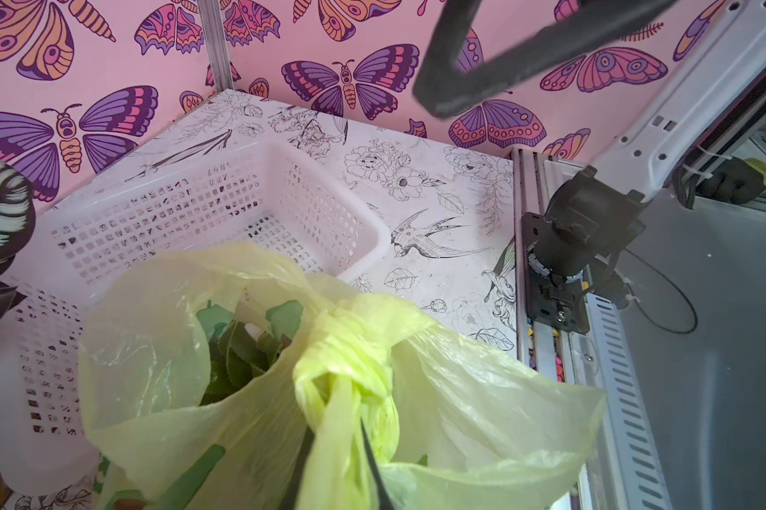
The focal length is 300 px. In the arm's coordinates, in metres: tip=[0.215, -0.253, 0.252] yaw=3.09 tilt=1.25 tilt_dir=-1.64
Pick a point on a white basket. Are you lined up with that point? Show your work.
White basket: at (259, 194)
Going straight down, the gripper lands at: (330, 504)
Gap right in the image ~ -0.119 m
Gap up in the image ~ 0.359 m
Image right, in the arm's axes = (cos(yaw), sin(yaw)) = (cos(3.09), sin(3.09)) = (-0.999, 0.052)
Image up, in the arm's axes = (-sin(yaw), cos(yaw)) = (-0.052, -0.999)
Move = gap right * image right + gap up * image up = -0.119 * (-0.999, 0.052) + 0.359 * (-0.052, -0.999) = (0.100, -0.365) m
New position = tip + move = (0.215, -0.253) + (0.100, -0.365) = (0.315, -0.618) m
Distance to move = sqrt(0.100**2 + (-0.365)**2) = 0.378 m
Lined up (within 0.02 m)? 0.378 >= 0.02, so no
